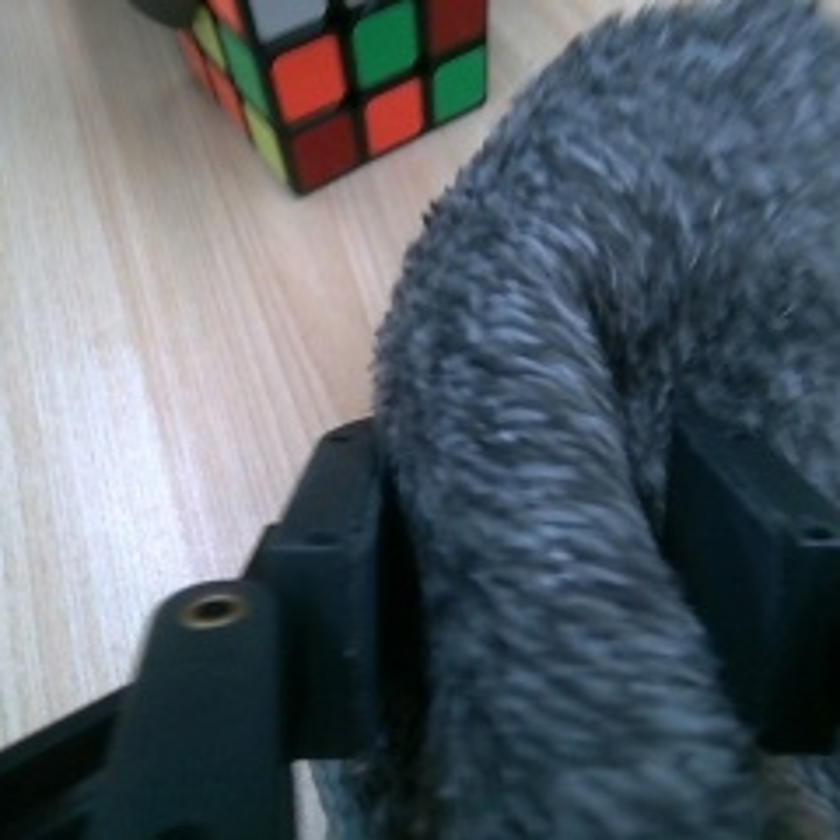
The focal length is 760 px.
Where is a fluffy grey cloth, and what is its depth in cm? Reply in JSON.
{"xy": [642, 274], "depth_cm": 9.5}
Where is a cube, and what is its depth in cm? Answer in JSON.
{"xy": [337, 78], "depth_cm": 15.9}
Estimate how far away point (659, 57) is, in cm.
9.8
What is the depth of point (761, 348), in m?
0.10
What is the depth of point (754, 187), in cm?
9.7
